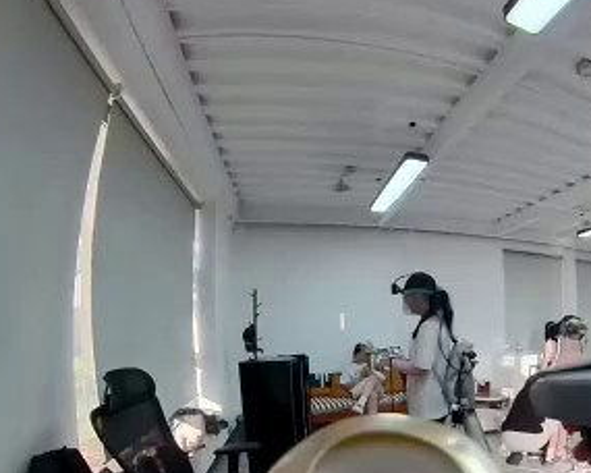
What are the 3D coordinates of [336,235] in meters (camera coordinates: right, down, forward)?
(0.581, -0.026, 4.584)

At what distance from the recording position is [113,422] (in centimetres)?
115.4

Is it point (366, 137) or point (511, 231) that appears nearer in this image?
point (366, 137)

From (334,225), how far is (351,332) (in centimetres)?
156.5

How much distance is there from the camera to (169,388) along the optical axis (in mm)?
2347

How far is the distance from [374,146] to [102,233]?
2382 mm

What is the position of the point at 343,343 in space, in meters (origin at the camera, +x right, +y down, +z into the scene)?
(0.626, 1.443, 4.108)

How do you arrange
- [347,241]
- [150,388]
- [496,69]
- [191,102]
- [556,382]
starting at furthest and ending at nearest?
[347,241], [191,102], [496,69], [150,388], [556,382]

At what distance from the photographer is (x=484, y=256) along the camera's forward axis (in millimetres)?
4571

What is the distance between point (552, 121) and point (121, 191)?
324.9 centimetres

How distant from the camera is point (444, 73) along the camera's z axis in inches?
81.98

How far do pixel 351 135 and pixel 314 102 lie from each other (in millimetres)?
550

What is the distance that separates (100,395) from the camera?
144.8cm

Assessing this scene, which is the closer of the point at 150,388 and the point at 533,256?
the point at 150,388

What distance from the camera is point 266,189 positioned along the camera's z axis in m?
4.184

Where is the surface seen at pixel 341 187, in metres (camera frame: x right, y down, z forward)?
(0.422, -0.473, 3.113)

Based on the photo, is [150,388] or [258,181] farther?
[258,181]

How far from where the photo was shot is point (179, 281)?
9.685 feet

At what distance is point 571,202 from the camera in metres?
3.178

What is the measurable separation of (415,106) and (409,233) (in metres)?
2.487

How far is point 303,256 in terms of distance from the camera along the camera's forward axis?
14.715 feet

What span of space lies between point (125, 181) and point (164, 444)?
1.587 meters

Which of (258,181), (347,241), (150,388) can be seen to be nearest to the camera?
(150,388)
